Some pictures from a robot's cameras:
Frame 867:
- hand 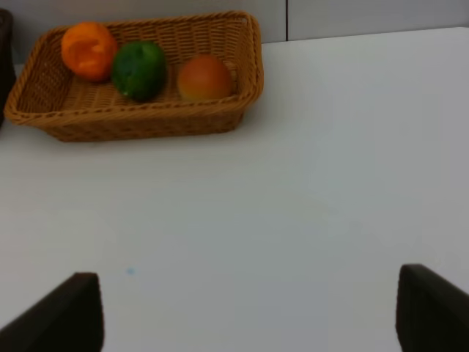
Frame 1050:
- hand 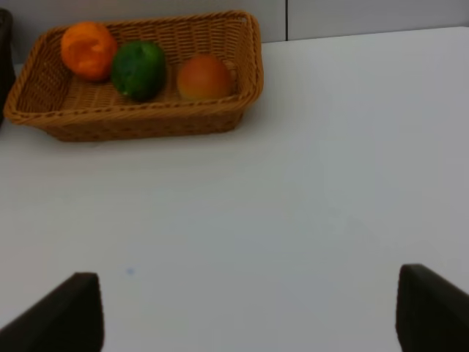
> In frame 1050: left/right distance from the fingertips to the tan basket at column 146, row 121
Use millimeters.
left: 100
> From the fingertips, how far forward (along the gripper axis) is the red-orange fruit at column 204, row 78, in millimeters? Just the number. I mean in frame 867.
429
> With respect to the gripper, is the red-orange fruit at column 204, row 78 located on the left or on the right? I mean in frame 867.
left
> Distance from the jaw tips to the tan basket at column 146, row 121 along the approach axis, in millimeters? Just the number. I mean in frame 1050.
385
